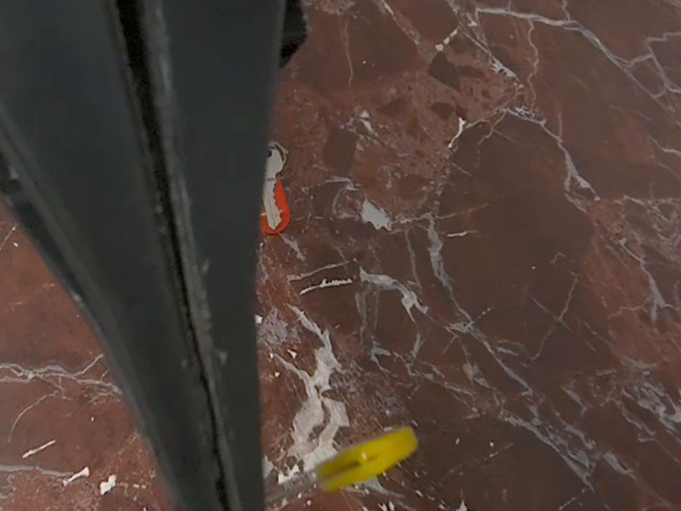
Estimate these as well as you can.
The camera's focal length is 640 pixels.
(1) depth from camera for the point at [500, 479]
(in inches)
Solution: roughly 14.0 in
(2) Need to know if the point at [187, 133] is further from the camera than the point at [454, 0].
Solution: no
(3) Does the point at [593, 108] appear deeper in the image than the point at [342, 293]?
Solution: yes
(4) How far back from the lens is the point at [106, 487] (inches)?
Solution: roughly 11.4 in
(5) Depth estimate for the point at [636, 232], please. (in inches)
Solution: roughly 17.9 in
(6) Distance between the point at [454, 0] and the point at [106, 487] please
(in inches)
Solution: roughly 15.8 in
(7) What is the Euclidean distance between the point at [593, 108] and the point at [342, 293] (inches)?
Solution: roughly 9.7 in
